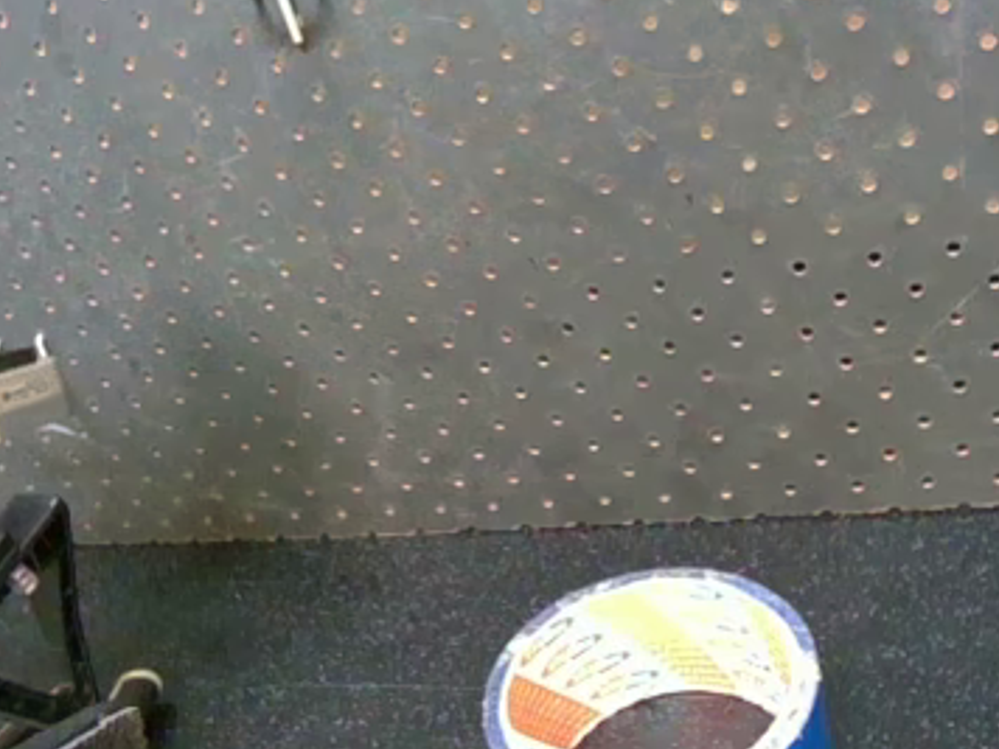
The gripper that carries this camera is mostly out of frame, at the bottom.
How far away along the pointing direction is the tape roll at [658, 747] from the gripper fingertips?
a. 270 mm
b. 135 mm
b
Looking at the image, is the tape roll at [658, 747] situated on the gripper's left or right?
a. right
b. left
a
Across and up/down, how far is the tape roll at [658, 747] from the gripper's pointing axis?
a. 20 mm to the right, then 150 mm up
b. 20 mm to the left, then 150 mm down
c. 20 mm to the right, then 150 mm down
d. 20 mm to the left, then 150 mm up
c
